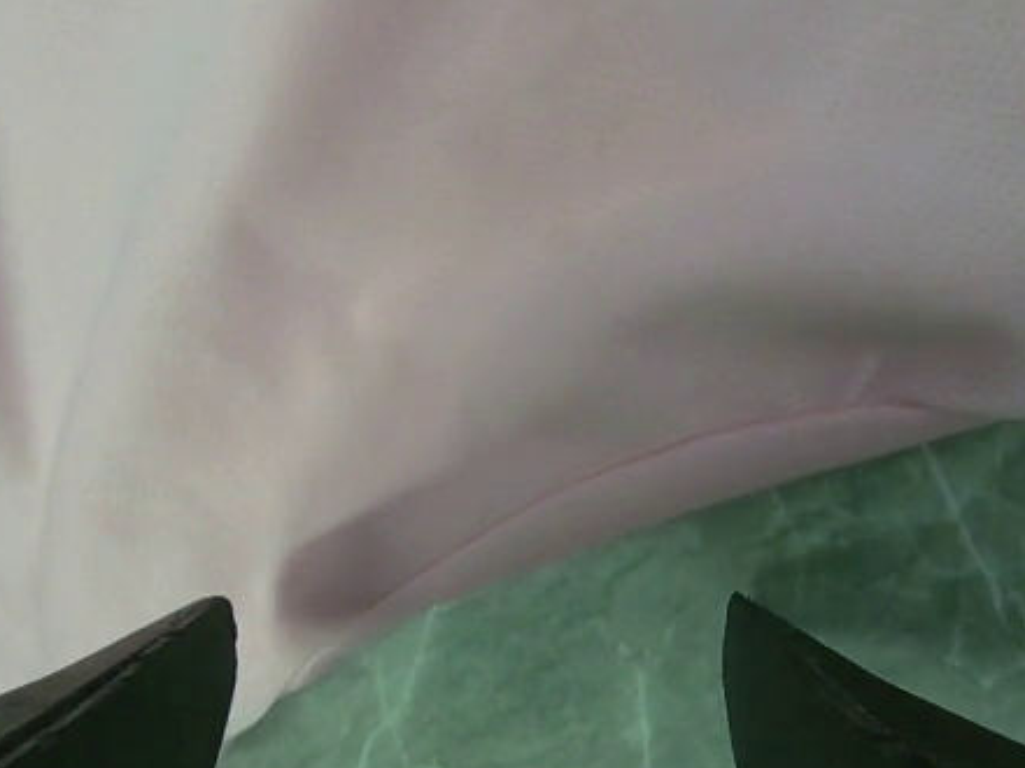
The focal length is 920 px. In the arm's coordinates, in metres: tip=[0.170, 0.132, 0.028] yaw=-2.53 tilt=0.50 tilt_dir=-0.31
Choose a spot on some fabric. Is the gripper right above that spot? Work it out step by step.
Fabric: pixel (327, 294)
Where the gripper would land: (509, 572)
Error right in the image ≈ -0.031 m
Error up in the image ≈ 0.048 m
Image right, in the arm's axes = (cos(yaw), sin(yaw)) = (cos(-2.53), sin(-2.53)) = (-0.819, -0.574)
Image up, in the arm's axes = (-sin(yaw), cos(yaw)) = (0.574, -0.819)
Move = error right × image right + error up × image up = -0.031 × (-0.819, -0.574) + 0.048 × (0.574, -0.819) = (0.053, -0.022) m
Goal = tip + move = (0.170, 0.132) + (0.053, -0.022) = (0.223, 0.110) m
Length of the move = √(0.053² + (-0.022)²) = 0.057 m
Lined up (within 0.02 m)? 0.057 ≥ 0.02, so no
